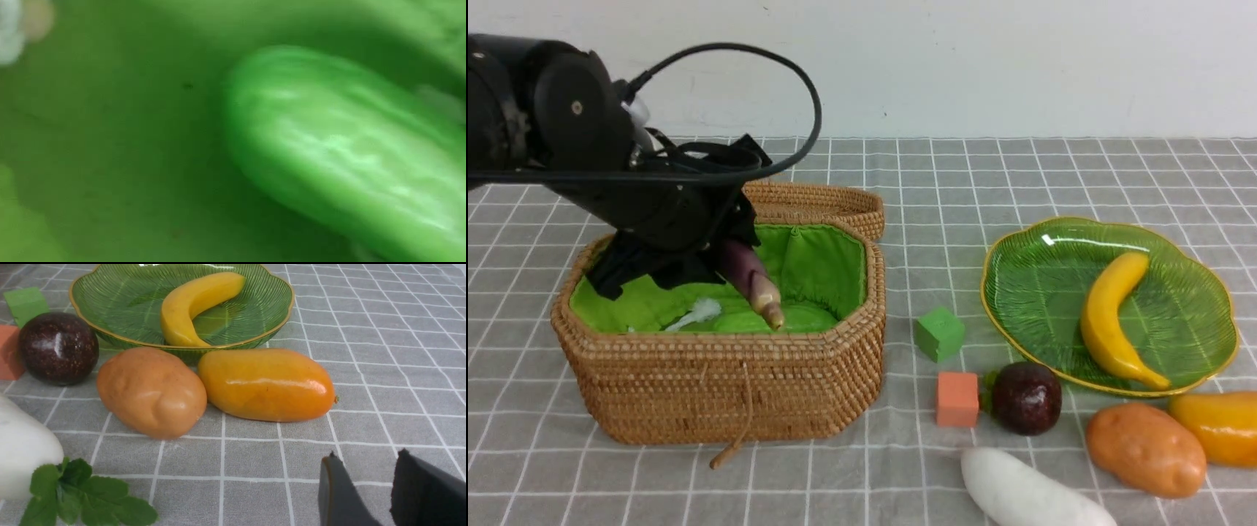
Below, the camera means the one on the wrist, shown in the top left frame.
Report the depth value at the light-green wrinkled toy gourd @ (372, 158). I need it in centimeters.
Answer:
approximately 20.3 centimeters
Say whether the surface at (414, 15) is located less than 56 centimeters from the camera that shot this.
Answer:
yes
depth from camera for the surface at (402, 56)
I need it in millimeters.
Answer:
approximately 250 millimeters
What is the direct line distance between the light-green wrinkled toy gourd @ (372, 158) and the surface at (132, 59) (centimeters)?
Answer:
approximately 7.6 centimeters
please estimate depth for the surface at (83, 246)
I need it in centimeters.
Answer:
approximately 21.8 centimeters
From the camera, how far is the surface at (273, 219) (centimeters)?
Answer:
approximately 24.6 centimeters
